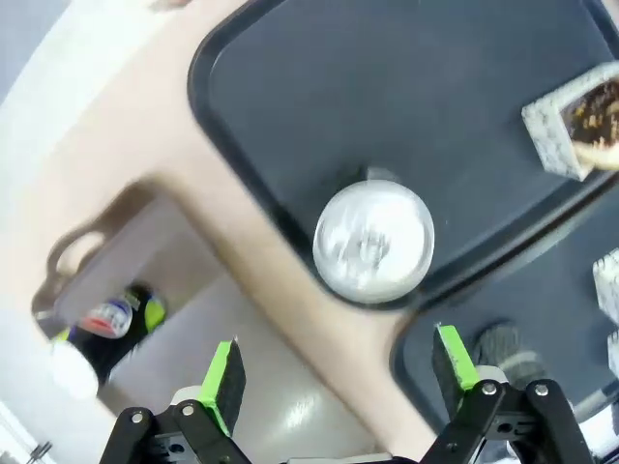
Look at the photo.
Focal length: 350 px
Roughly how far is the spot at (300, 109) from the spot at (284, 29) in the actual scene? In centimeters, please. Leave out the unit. 6.2
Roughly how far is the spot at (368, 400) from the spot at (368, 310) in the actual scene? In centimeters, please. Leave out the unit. 10.6
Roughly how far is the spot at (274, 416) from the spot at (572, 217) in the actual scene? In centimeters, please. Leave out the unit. 34.5
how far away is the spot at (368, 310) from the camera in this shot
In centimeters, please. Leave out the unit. 28.6
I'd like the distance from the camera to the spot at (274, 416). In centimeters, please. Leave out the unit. 33.9
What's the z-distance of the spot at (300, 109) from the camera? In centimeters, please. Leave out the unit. 24.1
